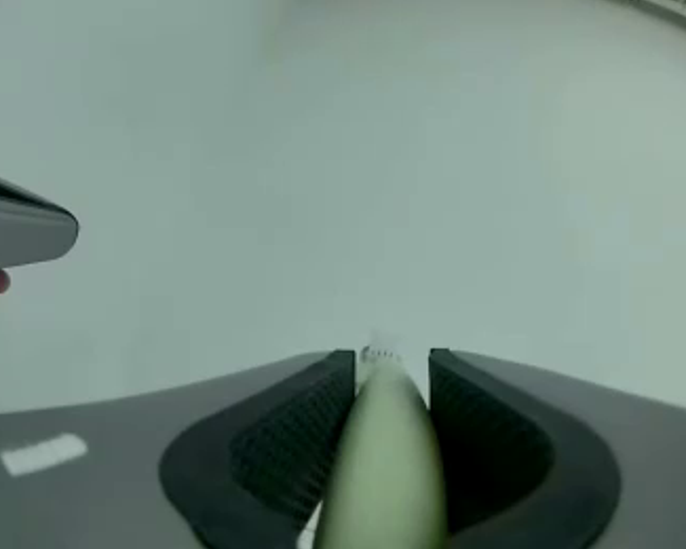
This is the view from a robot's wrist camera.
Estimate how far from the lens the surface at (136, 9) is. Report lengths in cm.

That's 48.8 cm.

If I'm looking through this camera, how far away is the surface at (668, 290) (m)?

Close to 0.562 m.

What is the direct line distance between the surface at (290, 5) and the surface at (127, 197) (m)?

~0.866 m

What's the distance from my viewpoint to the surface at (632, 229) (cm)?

Roughly 60.1 cm from the viewpoint.

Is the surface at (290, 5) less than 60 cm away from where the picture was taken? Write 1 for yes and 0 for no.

0

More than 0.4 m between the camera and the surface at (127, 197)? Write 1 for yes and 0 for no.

1

